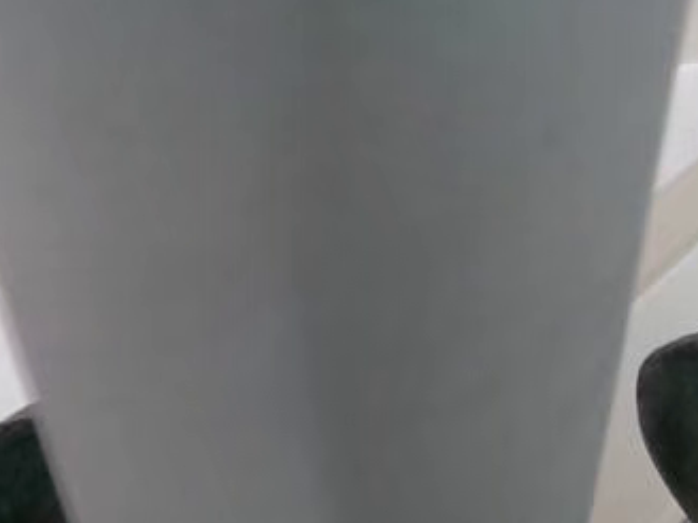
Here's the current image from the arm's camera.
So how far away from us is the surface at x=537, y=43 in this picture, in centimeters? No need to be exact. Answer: 7 centimeters
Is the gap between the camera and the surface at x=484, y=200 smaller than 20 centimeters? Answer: yes
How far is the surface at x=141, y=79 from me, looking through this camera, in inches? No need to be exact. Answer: 2 inches
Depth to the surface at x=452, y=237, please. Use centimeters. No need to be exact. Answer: 6 centimeters
